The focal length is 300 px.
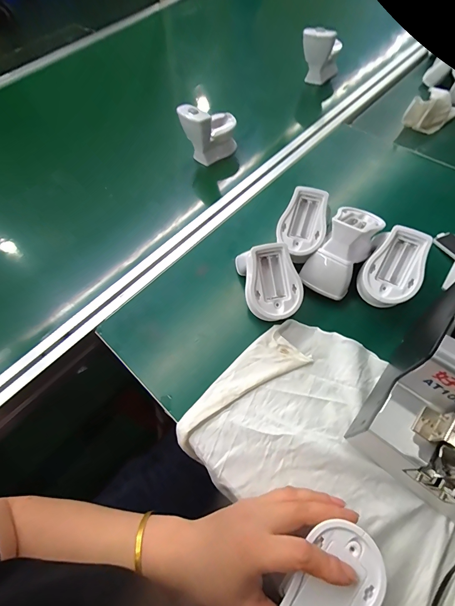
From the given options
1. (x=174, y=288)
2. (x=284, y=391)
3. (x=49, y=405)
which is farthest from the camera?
(x=49, y=405)

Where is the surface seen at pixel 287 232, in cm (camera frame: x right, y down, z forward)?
(8.1, -9.5, 40.7)

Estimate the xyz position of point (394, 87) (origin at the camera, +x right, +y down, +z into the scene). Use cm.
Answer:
(35.5, -45.7, 64.1)

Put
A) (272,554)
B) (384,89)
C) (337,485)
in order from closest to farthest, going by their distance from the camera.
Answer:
(272,554) → (337,485) → (384,89)

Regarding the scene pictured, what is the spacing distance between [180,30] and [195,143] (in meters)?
0.832

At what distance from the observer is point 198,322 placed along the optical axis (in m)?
0.591

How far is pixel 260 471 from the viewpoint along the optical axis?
323mm

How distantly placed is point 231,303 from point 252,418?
0.287 meters

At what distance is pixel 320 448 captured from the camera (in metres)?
0.321

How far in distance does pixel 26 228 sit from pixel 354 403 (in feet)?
2.756

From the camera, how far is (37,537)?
0.291 metres

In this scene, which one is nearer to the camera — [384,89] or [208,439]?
[208,439]

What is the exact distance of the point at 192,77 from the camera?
1225 mm

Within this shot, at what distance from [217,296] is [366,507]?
389mm

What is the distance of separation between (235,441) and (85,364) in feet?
0.837

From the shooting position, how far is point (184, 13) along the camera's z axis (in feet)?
3.347

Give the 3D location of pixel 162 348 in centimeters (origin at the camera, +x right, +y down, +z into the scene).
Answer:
(-12.5, 8.7, 57.9)

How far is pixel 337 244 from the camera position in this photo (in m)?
0.379

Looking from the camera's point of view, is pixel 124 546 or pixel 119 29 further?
pixel 119 29

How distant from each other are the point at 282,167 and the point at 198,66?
38.26 inches

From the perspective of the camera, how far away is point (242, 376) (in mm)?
369

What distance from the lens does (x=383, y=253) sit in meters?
0.361
